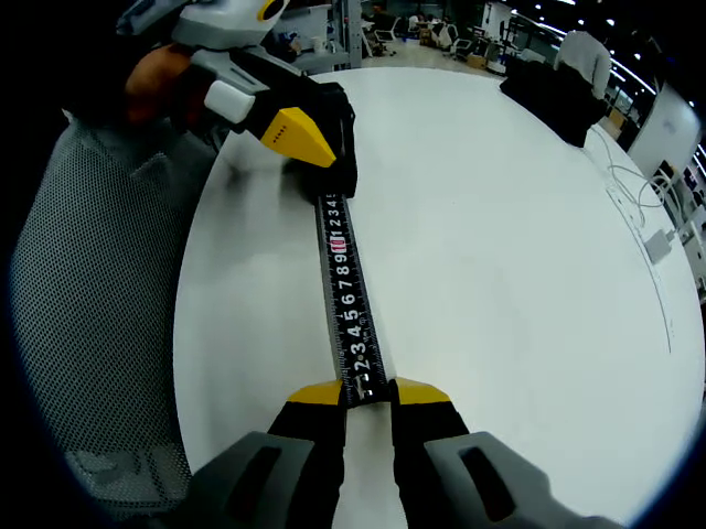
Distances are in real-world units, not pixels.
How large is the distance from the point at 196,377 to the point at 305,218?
0.500ft

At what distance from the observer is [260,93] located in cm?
10.8

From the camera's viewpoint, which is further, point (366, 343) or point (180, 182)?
point (180, 182)

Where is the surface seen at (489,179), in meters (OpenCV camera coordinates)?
(0.129, -0.094, 0.201)

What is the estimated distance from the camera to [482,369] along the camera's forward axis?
0.126 meters

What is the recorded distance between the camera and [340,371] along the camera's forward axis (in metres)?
0.127

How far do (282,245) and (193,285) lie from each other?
0.088 metres

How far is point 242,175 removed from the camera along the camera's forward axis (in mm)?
217

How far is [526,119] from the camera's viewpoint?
0.932 feet

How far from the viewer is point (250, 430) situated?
113mm

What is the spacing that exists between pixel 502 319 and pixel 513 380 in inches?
1.76

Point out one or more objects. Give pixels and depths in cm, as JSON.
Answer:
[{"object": "extended numbered blade", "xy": [341, 287], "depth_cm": 13.8}]

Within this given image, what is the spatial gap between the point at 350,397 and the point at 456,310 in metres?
0.087

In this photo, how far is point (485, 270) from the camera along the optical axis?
0.157 meters

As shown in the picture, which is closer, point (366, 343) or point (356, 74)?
point (366, 343)

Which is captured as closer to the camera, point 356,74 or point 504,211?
point 504,211

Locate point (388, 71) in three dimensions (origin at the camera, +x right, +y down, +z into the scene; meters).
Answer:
(0.058, -0.434, 0.369)

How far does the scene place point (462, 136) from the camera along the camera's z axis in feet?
0.777
